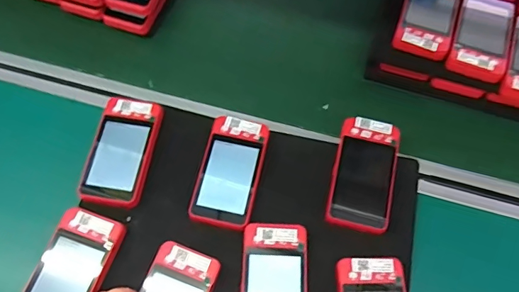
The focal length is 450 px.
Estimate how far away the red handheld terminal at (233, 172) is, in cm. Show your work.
Endpoints: (242, 119), (215, 226)
Actual size ≈ 11.7 cm
Size in the image = √((242 - 215)² + (226 - 119)²) = 110 px
Distance from the camera = focal length × actual size / size in the image = 450 × 11.7 / 110 = 47.9 cm
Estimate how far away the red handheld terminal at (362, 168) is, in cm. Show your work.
Endpoints: (374, 119), (355, 229)
Actual size ≈ 11.9 cm
Size in the image = √((374 - 355)² + (229 - 119)²) = 112 px
Distance from the camera = focal length × actual size / size in the image = 450 × 11.9 / 112 = 47.8 cm
